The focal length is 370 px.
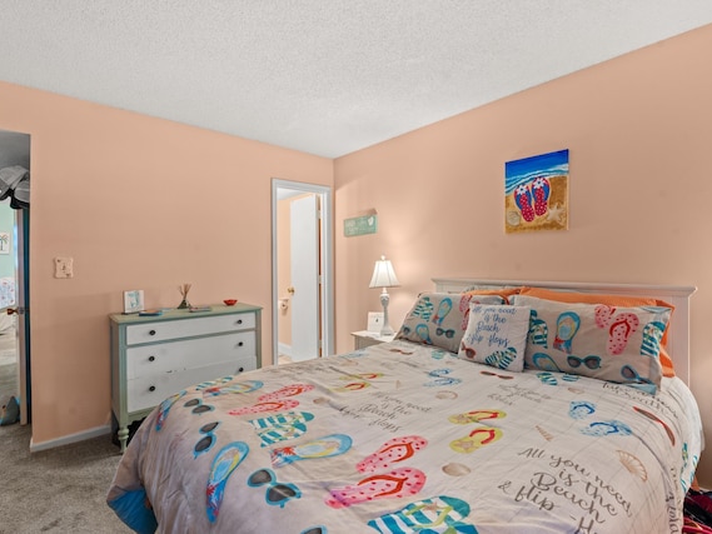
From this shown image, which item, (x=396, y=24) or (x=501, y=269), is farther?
(x=501, y=269)

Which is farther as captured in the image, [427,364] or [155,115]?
[155,115]

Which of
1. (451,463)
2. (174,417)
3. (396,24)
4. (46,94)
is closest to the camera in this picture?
(451,463)

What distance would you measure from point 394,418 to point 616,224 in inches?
73.0

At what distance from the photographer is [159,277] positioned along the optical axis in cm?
305

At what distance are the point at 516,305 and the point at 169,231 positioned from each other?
108 inches

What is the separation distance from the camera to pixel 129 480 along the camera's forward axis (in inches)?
61.7

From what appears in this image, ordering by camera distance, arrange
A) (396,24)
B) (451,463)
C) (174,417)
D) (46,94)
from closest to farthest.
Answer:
1. (451,463)
2. (174,417)
3. (396,24)
4. (46,94)

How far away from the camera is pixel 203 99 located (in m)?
2.70

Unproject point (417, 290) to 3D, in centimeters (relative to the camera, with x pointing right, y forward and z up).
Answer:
(56, 336, -22)

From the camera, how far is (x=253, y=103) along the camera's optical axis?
2.77 meters

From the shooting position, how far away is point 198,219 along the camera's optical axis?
3253 mm

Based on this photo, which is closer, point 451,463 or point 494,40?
point 451,463

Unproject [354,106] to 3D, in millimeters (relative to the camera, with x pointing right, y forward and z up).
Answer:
(-8, 2838, 1237)

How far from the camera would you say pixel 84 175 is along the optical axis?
8.88 feet

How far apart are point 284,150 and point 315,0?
2186 millimetres

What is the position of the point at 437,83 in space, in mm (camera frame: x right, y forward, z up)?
(550, 2475, 1242)

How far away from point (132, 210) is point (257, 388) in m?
2.08

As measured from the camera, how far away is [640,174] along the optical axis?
211 cm

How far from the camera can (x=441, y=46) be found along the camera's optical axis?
2.06m

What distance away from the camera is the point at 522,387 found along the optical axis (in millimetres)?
1657

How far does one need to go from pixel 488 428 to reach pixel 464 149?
233 centimetres

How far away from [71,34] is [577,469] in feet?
9.53
